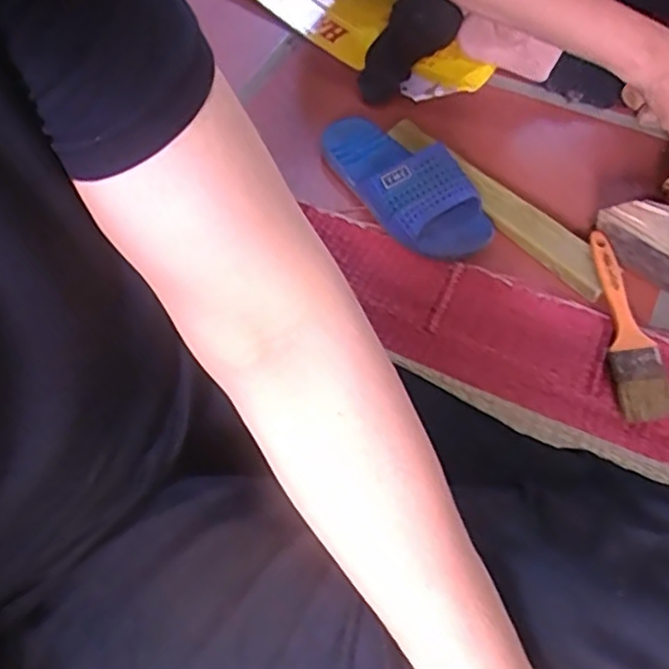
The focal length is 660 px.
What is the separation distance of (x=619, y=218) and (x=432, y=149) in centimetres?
19.3

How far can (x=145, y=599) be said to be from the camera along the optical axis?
13.56 inches

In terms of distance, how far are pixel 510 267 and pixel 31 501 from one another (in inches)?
18.45

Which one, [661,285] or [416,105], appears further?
[416,105]

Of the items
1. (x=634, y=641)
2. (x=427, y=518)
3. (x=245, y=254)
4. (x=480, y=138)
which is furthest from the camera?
(x=480, y=138)

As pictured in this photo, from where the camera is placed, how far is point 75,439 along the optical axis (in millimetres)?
324

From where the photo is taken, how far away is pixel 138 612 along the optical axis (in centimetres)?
34.1

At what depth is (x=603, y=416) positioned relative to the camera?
555 millimetres

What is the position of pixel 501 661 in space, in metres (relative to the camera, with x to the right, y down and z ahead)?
(0.073, 0.142, 0.286)

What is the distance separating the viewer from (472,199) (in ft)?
2.099

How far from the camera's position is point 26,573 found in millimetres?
340

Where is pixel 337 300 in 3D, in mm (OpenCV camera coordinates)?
(1, -15, 300)

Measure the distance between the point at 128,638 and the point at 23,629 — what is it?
0.175ft

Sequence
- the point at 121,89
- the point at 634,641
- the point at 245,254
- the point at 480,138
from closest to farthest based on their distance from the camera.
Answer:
the point at 121,89
the point at 245,254
the point at 634,641
the point at 480,138

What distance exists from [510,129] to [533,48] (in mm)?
88

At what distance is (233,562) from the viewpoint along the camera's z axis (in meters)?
0.350

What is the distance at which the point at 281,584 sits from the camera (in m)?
0.340

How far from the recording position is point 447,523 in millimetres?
302

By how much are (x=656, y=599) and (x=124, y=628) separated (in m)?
0.271

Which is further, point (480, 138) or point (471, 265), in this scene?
point (480, 138)

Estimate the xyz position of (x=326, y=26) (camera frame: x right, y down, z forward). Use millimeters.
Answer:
(-10, -381, 812)

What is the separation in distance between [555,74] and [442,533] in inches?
23.73

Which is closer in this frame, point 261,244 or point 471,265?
point 261,244
